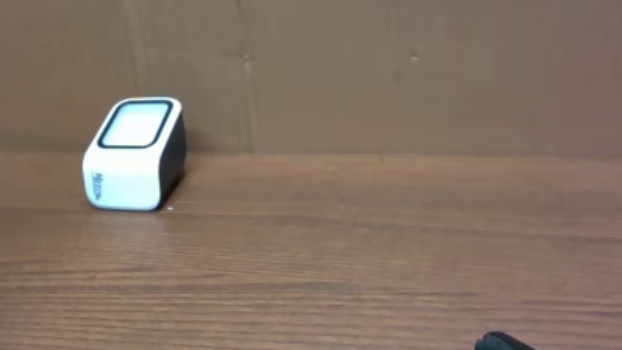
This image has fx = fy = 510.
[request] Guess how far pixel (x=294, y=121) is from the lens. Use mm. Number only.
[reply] 627
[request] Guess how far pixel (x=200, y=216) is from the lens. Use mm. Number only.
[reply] 508
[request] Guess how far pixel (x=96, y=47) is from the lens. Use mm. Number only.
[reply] 618
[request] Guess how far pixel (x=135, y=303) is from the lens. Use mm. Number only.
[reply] 388
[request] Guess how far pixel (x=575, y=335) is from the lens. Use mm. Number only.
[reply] 358
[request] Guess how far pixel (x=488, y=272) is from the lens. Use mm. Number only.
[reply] 418
